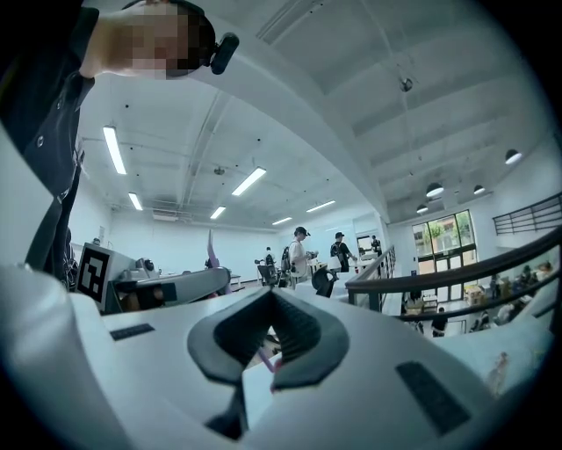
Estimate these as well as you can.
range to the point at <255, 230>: 6.28 m.
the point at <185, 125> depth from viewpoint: 1.73 m.
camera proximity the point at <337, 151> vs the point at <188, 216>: The point at <337, 151>.
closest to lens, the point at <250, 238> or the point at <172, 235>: The point at <172, 235>.
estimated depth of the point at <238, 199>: 5.19 m.
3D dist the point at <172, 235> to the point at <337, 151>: 5.73 m.
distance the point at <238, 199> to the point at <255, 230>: 1.80 m.
